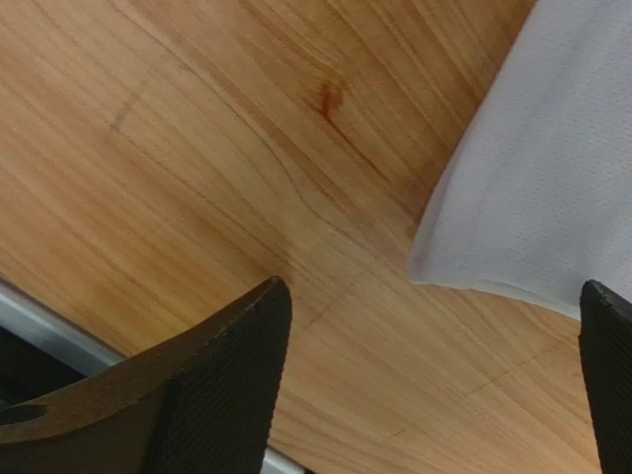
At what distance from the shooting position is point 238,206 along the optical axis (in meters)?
0.149

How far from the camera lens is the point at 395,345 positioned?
0.168 meters

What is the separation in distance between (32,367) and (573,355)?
137 mm

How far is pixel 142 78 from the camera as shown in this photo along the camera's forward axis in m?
0.134

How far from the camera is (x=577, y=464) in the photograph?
0.190 m

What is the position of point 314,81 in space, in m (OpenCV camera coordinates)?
(0.000, -0.031, 0.130)

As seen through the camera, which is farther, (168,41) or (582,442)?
(582,442)

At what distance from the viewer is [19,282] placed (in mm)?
167

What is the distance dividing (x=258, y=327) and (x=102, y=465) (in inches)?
2.18

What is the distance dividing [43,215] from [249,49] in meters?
0.062

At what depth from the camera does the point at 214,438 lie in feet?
0.339

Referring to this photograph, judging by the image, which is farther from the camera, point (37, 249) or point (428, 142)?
point (37, 249)

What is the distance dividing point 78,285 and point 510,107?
10.9 centimetres

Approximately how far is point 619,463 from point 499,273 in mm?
54

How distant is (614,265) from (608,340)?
4.0 cm

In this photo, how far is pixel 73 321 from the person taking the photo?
0.566ft

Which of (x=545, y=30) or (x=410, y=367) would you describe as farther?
(x=410, y=367)

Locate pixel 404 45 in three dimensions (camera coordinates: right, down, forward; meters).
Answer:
(0.017, -0.037, 0.124)

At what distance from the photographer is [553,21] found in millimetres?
118

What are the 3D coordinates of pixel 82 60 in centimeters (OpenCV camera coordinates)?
(-4.4, -3.4, 13.3)

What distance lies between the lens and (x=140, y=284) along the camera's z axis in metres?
0.164

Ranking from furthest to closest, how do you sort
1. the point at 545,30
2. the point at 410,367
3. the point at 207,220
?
the point at 410,367
the point at 207,220
the point at 545,30

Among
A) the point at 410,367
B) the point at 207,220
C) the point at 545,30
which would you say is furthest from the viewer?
the point at 410,367
